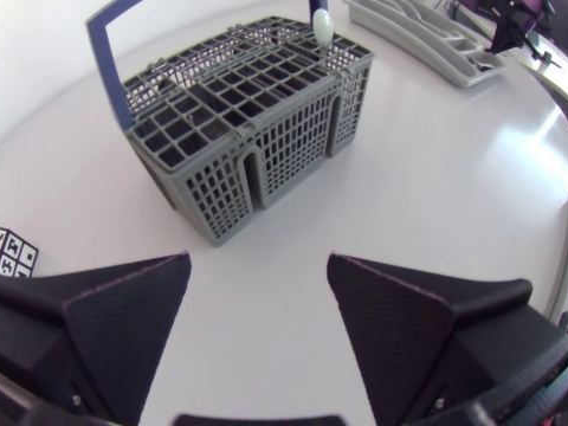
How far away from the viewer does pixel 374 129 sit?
32.2 centimetres

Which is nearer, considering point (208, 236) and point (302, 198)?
point (208, 236)

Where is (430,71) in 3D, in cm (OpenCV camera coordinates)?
(28.7, -26.0, 40.6)

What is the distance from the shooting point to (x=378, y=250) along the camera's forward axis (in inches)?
9.67

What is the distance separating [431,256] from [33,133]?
2.311 feet

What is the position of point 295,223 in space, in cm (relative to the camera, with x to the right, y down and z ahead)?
(1.1, 1.0, 26.0)

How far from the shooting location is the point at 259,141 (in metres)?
0.186

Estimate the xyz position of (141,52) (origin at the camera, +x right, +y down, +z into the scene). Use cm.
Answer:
(-31.8, -36.2, 46.6)

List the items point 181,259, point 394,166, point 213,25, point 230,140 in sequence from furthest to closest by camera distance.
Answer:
point 213,25 > point 394,166 > point 230,140 > point 181,259

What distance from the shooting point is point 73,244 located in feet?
0.804

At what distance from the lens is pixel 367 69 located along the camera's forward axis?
220mm

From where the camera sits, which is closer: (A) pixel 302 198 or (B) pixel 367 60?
(B) pixel 367 60

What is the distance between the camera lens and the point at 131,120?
0.159 m

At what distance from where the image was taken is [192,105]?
0.575 ft

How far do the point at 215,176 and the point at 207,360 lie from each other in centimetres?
15.3

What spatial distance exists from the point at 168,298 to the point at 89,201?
11.14 inches

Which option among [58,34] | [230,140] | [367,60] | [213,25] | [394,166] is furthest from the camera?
[213,25]

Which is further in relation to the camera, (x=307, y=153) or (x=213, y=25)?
(x=213, y=25)

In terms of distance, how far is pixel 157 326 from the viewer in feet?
0.243

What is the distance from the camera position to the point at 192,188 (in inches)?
6.56

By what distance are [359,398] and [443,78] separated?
51.3 centimetres

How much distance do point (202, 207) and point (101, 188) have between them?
0.195 m

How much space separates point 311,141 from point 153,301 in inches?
7.81
